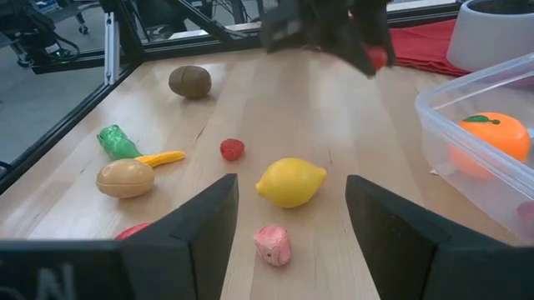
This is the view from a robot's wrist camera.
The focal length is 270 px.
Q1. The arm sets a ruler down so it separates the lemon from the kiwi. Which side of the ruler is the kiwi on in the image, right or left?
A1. left

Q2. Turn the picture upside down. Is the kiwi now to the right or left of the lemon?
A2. right

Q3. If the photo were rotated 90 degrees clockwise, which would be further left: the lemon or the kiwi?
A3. the lemon

